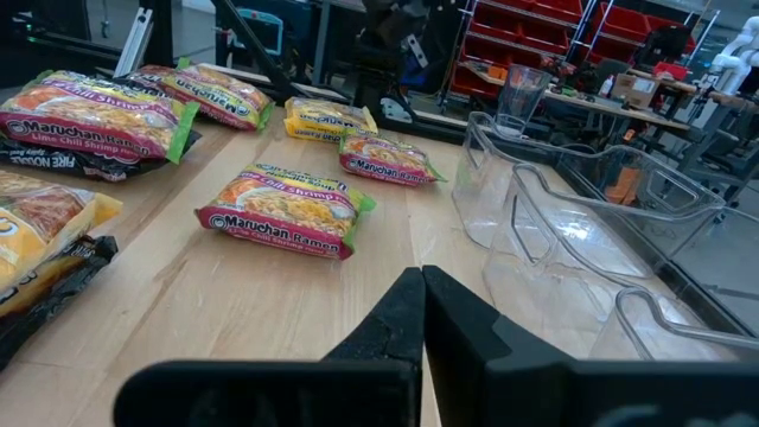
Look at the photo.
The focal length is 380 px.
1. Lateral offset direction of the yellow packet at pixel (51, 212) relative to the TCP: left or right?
left
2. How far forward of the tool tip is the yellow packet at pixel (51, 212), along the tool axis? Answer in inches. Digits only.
3.9
